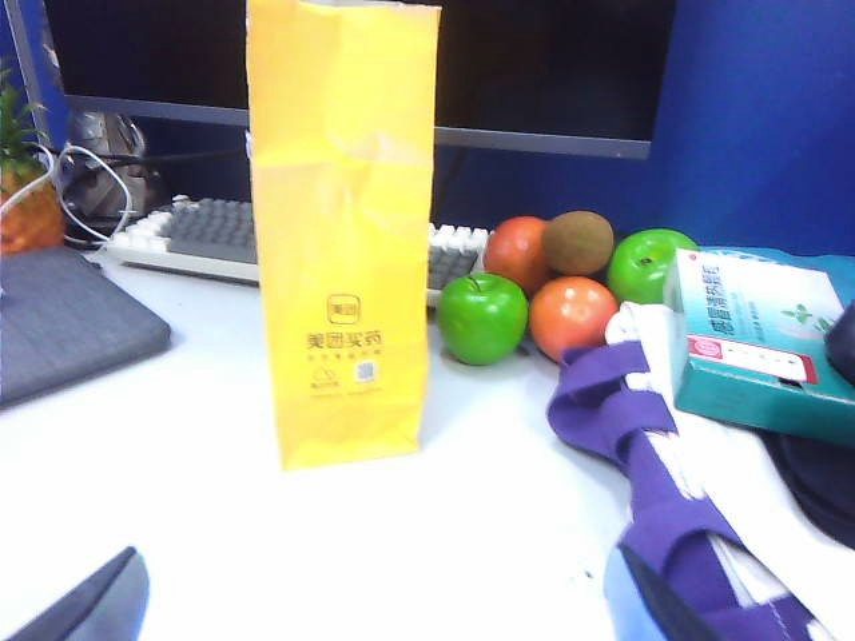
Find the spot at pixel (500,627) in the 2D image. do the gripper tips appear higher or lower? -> higher
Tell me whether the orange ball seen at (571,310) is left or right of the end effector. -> right
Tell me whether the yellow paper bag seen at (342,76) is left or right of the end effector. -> left
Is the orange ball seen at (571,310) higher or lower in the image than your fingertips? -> higher
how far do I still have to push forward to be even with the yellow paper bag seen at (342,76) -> 25.8 cm
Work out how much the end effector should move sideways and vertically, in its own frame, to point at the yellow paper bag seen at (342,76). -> left 4.2 cm / up 2.6 cm
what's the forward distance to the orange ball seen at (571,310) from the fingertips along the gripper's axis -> 37.3 cm
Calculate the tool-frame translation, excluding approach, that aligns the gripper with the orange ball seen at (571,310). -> right 11.4 cm / down 17.6 cm
